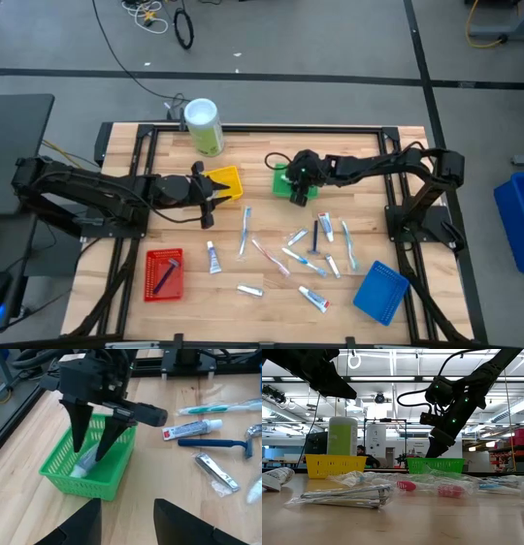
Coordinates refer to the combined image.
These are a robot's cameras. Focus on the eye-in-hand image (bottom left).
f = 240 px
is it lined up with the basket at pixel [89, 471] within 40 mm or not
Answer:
no
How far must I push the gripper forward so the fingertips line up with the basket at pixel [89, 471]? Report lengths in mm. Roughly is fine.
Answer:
277
